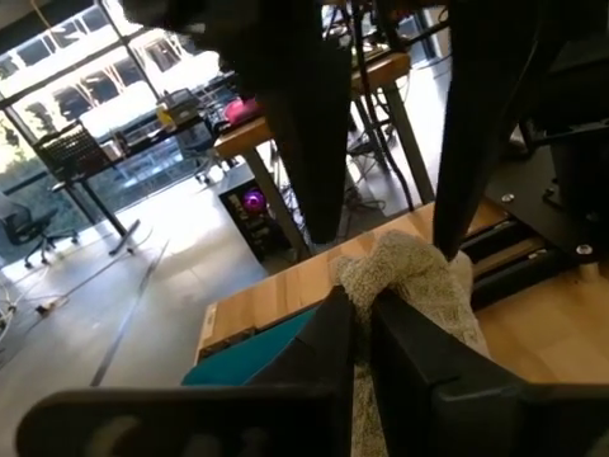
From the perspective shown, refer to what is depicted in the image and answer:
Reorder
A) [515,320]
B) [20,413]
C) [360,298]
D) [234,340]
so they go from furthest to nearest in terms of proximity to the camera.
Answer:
[20,413]
[234,340]
[515,320]
[360,298]

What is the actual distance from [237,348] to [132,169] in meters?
4.111

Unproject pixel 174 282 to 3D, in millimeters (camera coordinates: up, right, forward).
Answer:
(-355, -852, 2729)

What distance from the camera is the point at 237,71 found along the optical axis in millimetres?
130

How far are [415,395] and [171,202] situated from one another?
445.4 cm

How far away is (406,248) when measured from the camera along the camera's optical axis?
0.103 metres

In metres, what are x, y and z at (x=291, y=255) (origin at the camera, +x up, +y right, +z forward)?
(-0.152, -0.072, 2.288)

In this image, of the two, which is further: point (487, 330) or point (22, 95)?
point (22, 95)

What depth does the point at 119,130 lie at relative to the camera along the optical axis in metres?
3.721

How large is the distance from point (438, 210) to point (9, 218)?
208.59 inches

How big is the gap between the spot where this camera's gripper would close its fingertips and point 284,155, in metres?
0.056

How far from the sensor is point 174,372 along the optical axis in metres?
1.883

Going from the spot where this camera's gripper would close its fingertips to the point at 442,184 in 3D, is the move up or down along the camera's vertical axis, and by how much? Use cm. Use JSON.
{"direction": "up", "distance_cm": 3.2}

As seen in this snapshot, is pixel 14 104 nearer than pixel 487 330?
No

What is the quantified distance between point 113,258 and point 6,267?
1.678m

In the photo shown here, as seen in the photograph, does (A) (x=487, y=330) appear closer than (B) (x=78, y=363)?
Yes

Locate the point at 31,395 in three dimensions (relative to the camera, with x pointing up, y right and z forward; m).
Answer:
(-0.934, -1.528, 2.327)

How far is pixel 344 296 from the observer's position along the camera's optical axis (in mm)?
98

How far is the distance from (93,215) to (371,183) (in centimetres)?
315.4

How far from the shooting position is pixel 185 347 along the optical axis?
6.639ft

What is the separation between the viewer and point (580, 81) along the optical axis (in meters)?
0.245

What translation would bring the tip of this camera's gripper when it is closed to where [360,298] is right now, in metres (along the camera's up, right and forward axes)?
(0.004, -0.001, -0.014)

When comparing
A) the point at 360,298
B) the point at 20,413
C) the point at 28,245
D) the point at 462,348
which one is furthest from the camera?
the point at 28,245

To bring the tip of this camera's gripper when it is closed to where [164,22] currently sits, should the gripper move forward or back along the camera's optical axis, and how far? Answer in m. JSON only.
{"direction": "forward", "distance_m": 0.020}

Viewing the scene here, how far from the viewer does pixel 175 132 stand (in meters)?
3.643

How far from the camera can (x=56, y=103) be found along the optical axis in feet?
13.447

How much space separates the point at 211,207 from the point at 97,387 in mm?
1927
